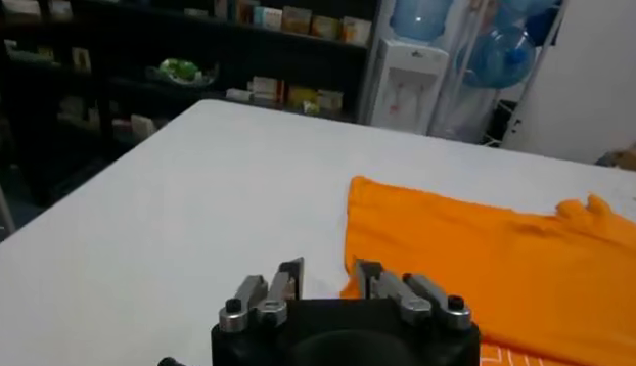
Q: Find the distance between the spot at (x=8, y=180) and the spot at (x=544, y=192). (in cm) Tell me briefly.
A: Measured in 3D, the distance from the spot at (x=8, y=180) to the spot at (x=544, y=192) is 234.1 centimeters.
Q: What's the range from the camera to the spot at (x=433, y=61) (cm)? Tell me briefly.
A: The spot at (x=433, y=61) has a depth from the camera of 158.0 centimeters.
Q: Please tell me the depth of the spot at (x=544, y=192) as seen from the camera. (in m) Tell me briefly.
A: The camera sees the spot at (x=544, y=192) at a depth of 0.577 meters.
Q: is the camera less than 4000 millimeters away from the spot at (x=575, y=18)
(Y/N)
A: Y
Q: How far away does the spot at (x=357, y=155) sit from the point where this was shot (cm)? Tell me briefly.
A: The estimated depth of the spot at (x=357, y=155) from the camera is 59.6 centimeters.
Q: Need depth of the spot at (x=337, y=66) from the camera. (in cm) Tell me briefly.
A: The distance from the camera to the spot at (x=337, y=66) is 195.7 centimeters.
